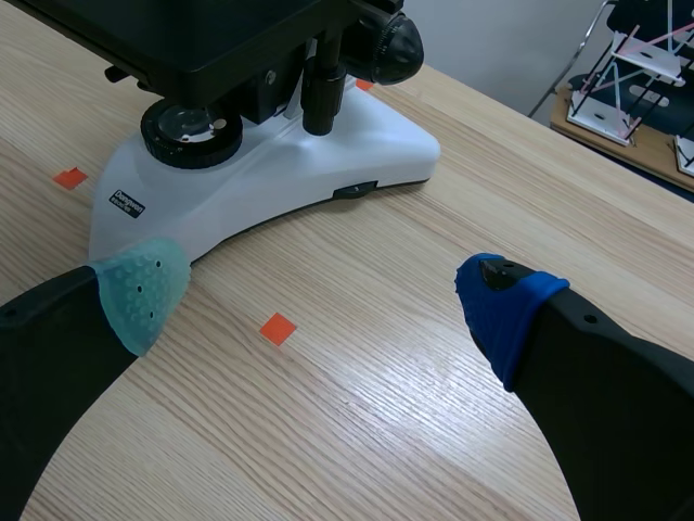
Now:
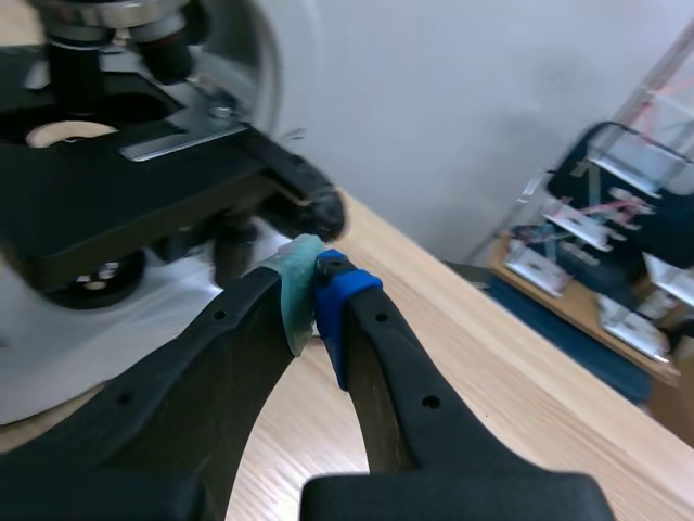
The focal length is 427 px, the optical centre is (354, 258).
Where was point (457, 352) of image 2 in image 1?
[539, 188]
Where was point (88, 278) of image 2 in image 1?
[195, 138]
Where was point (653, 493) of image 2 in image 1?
out of view
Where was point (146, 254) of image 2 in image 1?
[236, 116]
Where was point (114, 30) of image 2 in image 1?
out of view
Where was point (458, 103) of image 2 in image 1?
out of view
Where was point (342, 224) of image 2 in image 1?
[421, 51]
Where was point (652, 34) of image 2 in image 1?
out of view
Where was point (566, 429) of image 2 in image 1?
[659, 248]
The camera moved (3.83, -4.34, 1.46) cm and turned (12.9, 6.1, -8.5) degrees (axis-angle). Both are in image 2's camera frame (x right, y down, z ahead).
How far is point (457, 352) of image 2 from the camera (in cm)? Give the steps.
Same point in image 1: (539, 188)
Lens distortion: small
Without the rotation = (539, 188) rotated by (-12.9, -6.1, 8.5) degrees = (487, 309)
Disparity in y = 309 - 352 = -43 px
Pixels from centre = 309 - 258 = 51 px
Depth = (focal length · move down - pixels from centre · move ahead) / disparity = (427 · (-4.34) - 51 · 1.46) / (-43) = (-1853.18 - 74.46) / (-43) = -1927.64 / (-43) = 44.8 cm
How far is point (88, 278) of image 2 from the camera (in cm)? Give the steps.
Same point in image 1: (195, 138)
Lens distortion: small
Without the rotation = (195, 138) rotated by (-12.9, -6.1, 8.5) degrees = (162, 209)
Disparity in x = 162 - 88 = 74 px
Pixels from centre = 162 - 354 = -192 px
Depth = (focal length · move right - pixels from centre · move ahead) / disparity = (427 · 3.83 - (-192) · 1.46) / 74 = (1635.41 - (-280.32)) / 74 = 1915.73 / 74 = 25.9 cm
